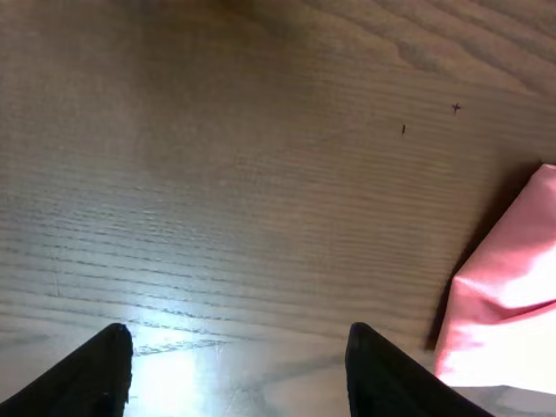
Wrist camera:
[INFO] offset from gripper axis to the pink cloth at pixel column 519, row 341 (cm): right by 19.6, then down by 12.0
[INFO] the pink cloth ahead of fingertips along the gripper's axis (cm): 11.8
